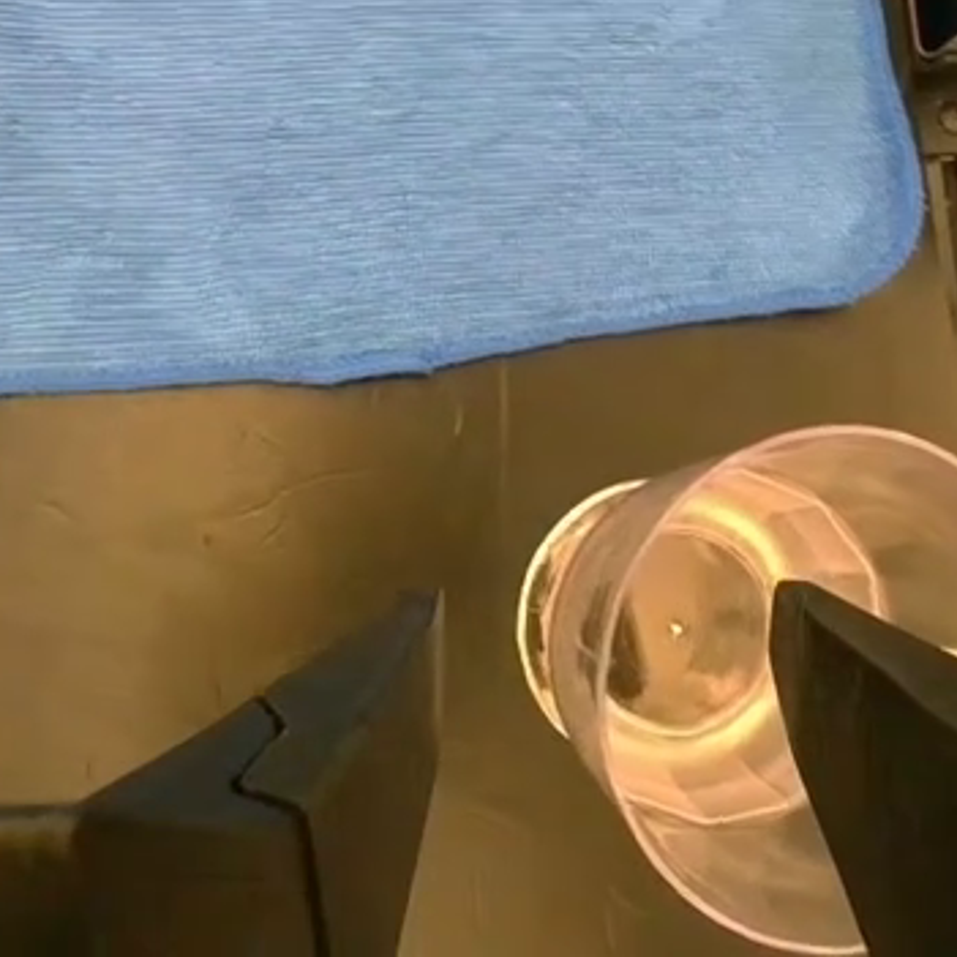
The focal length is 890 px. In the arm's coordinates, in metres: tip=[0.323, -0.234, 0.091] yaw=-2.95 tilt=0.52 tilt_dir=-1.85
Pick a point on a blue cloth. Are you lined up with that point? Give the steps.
Blue cloth: pixel (25, 181)
Spot straight below the gripper: (482, 605)
Offset right in the image ≈ -0.094 m
Offset up in the image ≈ 0.086 m
Image right, in the arm's axes = (cos(yaw), sin(yaw)) = (cos(-2.95), sin(-2.95)) = (-0.982, -0.190)
Image up, in the arm's axes = (-sin(yaw), cos(yaw)) = (0.190, -0.982)
Move = offset right × image right + offset up × image up = -0.094 × (-0.982, -0.190) + 0.086 × (0.190, -0.982) = (0.109, -0.067) m
New position = tip + move = (0.323, -0.234) + (0.109, -0.067) = (0.432, -0.301) m
Length of the move = √(0.109² + (-0.067)²) = 0.128 m
Lined up (within 0.02 m)? 0.128 ≥ 0.02, so no
